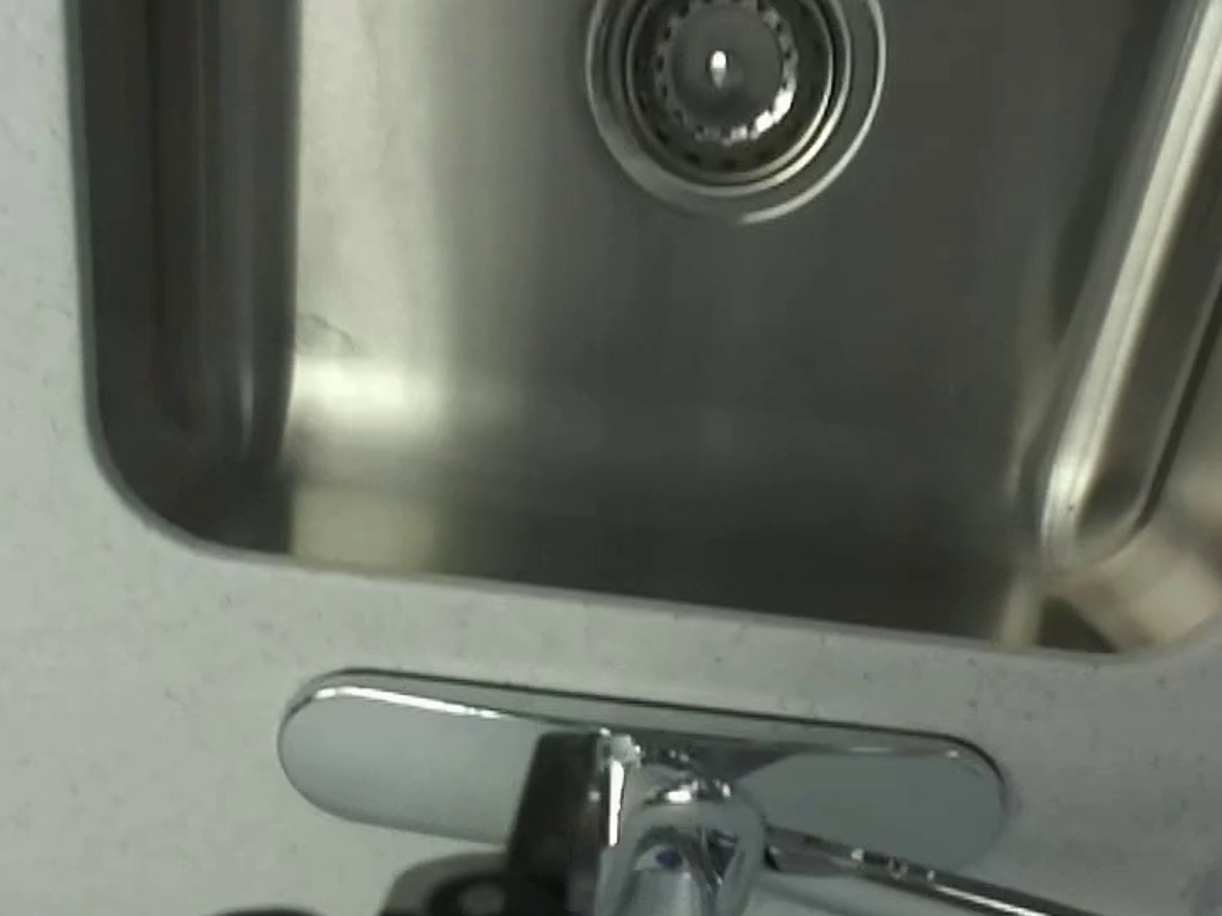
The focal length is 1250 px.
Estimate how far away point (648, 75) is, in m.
0.490
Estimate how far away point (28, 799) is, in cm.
43.9
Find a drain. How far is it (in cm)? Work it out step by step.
Location: (735, 82)
Opposite edges: (594, 110), (872, 110)
Size in the image = 872 - 594 = 278 px
Actual size ≈ 11.0 cm
Distance from the camera = focal length · actual size / size in the image = 1250 · 11.0 / 278 = 49.5 cm
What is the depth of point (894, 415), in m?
0.541
